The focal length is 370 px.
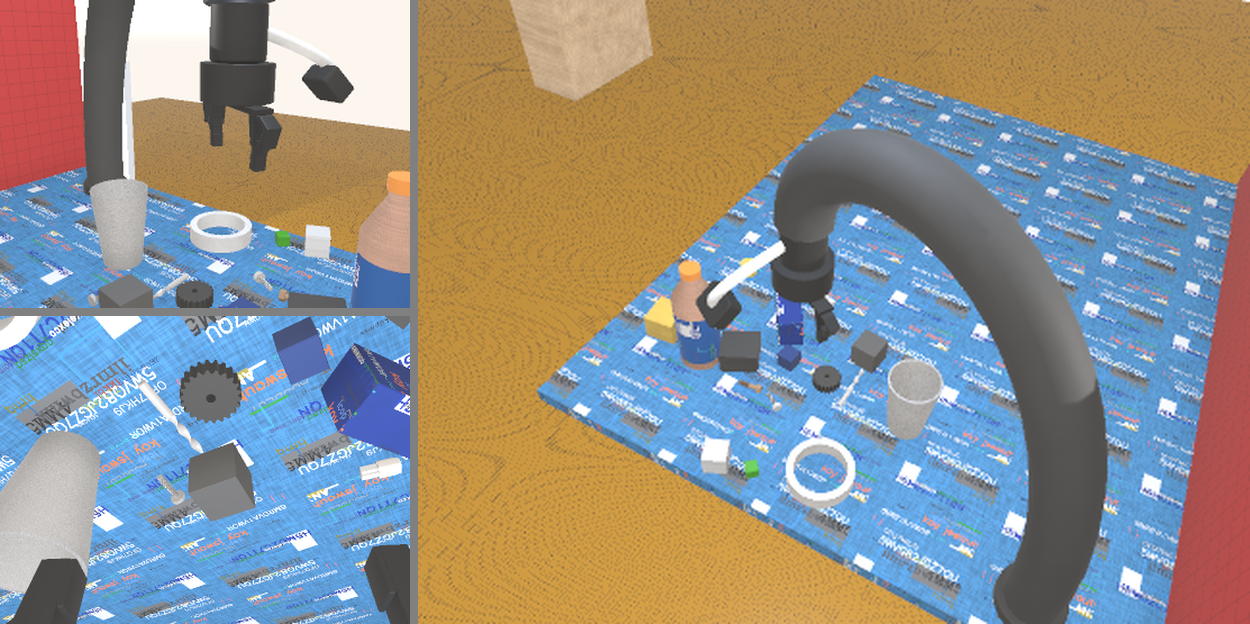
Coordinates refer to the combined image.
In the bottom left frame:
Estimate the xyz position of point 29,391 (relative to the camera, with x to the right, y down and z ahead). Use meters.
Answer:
(-0.130, -0.058, 0.287)

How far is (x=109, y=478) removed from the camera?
352 mm

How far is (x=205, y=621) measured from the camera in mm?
572

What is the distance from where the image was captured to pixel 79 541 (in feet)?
0.826

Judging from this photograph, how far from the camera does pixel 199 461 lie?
0.325m

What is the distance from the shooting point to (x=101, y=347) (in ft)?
0.859

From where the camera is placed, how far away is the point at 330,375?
10.79 inches

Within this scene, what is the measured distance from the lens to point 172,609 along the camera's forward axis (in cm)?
54.3

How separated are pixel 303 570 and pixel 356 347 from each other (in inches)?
12.07

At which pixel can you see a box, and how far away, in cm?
(395,407), 23.1 cm

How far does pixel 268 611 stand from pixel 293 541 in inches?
7.00

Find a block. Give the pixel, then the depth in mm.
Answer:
(220,483), 296 mm

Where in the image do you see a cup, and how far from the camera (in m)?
(38,511), 0.243 m

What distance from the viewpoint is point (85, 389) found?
0.936 feet

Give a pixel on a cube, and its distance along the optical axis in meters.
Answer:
(300, 351), 0.234 meters

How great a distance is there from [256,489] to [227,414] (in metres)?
0.108

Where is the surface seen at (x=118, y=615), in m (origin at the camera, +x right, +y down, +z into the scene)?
(-0.125, 0.211, 0.552)

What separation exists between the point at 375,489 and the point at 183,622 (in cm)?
35.8

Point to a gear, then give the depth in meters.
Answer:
[210,391], 0.269 meters
